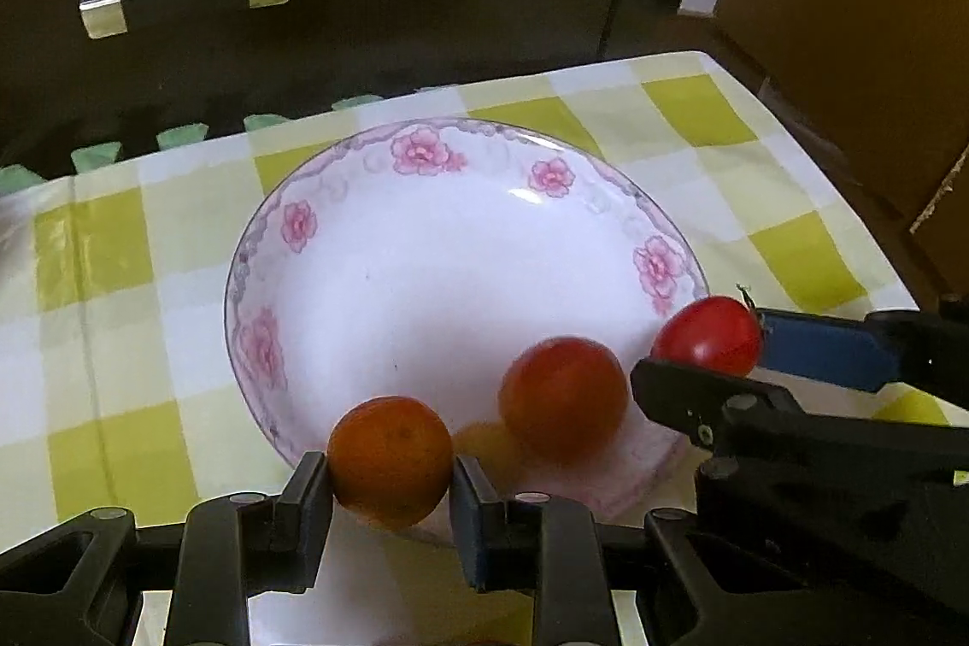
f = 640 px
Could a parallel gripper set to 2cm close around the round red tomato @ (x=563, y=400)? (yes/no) No
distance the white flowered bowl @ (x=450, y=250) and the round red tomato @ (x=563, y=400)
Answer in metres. 0.092m
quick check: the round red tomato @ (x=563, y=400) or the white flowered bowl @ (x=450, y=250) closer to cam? The round red tomato
